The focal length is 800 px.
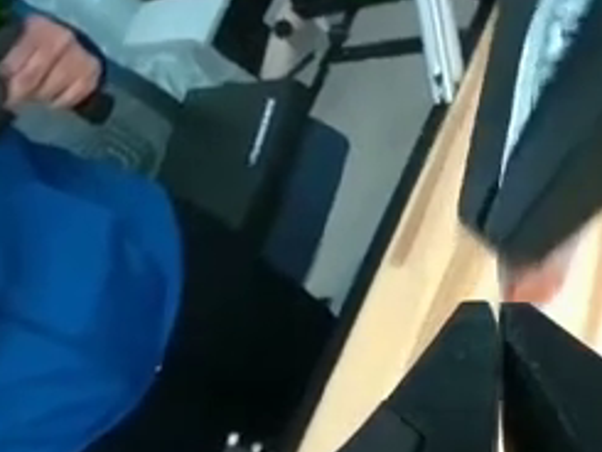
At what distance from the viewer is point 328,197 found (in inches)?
54.52

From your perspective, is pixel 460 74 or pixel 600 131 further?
pixel 460 74

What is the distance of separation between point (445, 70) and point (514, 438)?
0.519m

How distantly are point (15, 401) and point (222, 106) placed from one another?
0.848m

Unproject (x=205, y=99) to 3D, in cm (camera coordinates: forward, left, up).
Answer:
(157.4, 17.5, 24.2)

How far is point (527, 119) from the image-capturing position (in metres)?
0.105

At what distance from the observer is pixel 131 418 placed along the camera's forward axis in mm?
801

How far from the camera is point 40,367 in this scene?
0.749 metres

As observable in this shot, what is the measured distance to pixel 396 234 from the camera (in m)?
0.559

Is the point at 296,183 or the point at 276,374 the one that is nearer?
the point at 276,374

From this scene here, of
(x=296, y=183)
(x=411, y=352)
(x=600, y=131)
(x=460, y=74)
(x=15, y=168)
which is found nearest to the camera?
(x=600, y=131)

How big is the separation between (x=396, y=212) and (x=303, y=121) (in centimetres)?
81.1

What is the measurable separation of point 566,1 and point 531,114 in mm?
16

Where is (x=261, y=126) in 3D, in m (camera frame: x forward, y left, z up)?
(1.362, 0.060, 0.166)

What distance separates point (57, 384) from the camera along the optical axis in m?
0.758

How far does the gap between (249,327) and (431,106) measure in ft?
1.211

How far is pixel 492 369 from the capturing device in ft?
0.270

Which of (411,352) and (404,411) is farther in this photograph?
(411,352)

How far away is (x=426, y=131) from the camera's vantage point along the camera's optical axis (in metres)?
0.591

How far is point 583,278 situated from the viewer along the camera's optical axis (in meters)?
0.416

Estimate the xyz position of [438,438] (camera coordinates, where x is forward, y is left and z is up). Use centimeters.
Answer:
(6.8, -1.2, -1.8)

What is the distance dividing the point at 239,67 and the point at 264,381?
2.582ft

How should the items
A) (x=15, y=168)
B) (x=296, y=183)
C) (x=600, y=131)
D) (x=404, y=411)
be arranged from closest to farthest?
(x=404, y=411)
(x=600, y=131)
(x=15, y=168)
(x=296, y=183)
